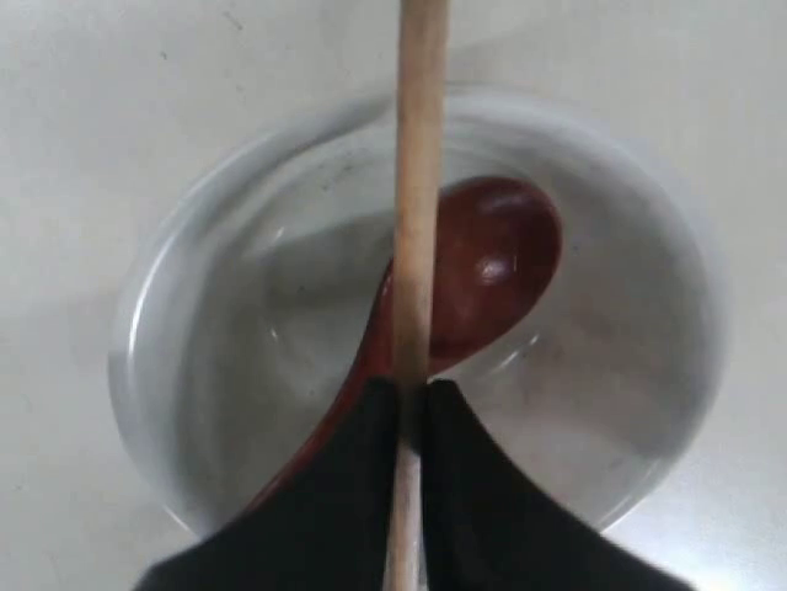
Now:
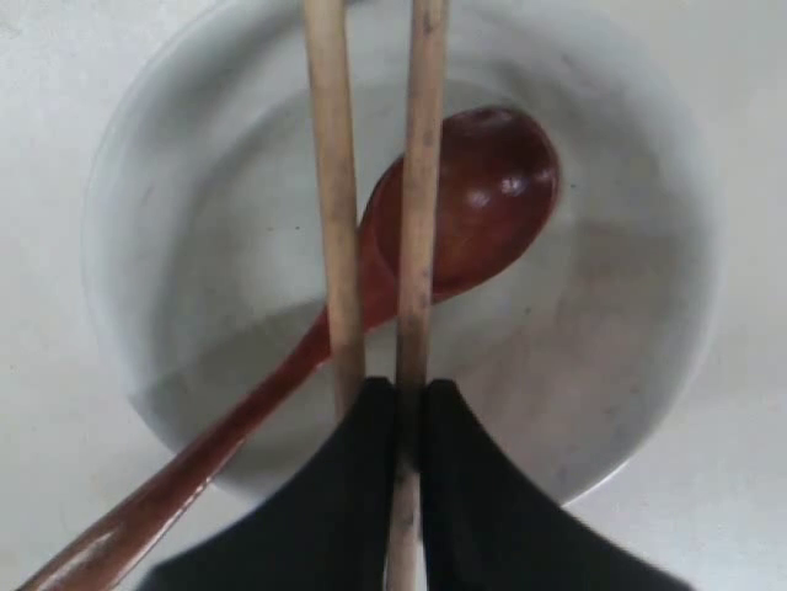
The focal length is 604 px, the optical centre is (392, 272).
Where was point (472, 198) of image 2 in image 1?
[484, 269]
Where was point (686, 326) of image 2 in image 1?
[691, 396]
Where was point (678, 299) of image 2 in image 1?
[683, 371]
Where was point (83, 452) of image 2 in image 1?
[73, 506]
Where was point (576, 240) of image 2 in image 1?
[573, 293]
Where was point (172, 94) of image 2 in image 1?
[203, 212]
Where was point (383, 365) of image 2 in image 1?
hidden
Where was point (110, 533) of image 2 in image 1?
out of view
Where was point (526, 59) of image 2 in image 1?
[548, 153]
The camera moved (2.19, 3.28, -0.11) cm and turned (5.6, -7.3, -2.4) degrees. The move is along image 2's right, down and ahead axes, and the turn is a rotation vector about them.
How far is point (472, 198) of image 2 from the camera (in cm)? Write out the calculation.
In image 1: (484, 269)
Lens distortion: small
With the camera's turn undone = (484, 269) rotated by (-5.6, 7.3, 2.4) degrees = (564, 335)
Disparity in y = 335 - 198 = 137 px
Pixels from centre = 335 - 272 = 63 px
Depth = (focal length * move down - pixels from centre * move ahead) / disparity = (604 * 3.28 - 63 * (-0.11)) / 137 = (1981.12 - (-6.93)) / 137 = 1988.05 / 137 = 14.5 cm
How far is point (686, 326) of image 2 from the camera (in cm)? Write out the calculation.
In image 1: (691, 396)
Lens distortion: small
With the camera's turn undone = (691, 396) rotated by (-5.6, 7.3, 2.4) degrees = (797, 487)
Disparity in y = 487 - 326 = 161 px
Pixels from centre = 487 - 272 = 215 px
Depth = (focal length * move down - pixels from centre * move ahead) / disparity = (604 * 3.28 - 215 * (-0.11)) / 161 = (1981.12 - (-23.65)) / 161 = 2004.77 / 161 = 12.5 cm
